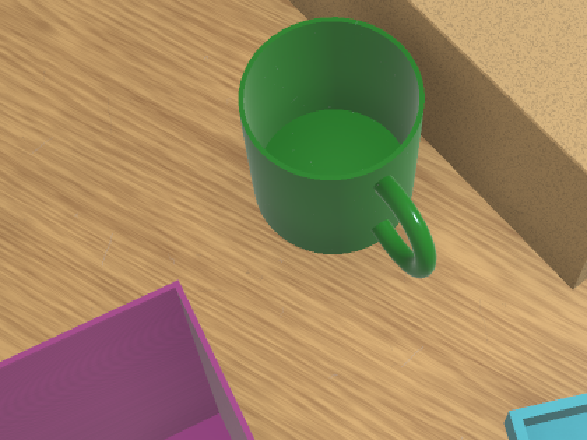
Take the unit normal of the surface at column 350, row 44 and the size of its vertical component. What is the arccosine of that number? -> 90°
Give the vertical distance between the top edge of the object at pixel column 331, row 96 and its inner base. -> 8.3 centimetres
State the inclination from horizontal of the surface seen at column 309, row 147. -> 0°
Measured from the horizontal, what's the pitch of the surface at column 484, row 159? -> 90°
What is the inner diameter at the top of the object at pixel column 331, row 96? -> 7.8 centimetres
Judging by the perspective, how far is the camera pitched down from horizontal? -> 66°
